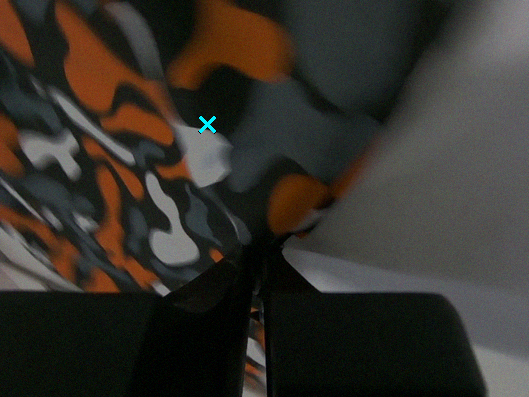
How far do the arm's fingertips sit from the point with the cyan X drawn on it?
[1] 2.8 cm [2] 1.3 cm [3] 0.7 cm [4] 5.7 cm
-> 4
